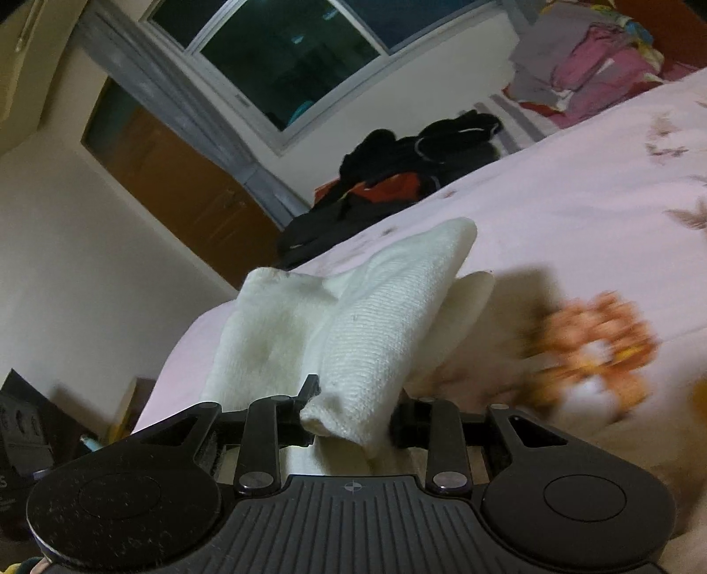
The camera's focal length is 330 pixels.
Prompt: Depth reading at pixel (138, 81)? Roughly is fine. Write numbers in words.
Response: one hundred thirty-three centimetres

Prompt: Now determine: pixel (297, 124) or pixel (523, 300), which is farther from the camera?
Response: pixel (297, 124)

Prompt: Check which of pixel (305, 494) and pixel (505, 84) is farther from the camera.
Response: pixel (505, 84)

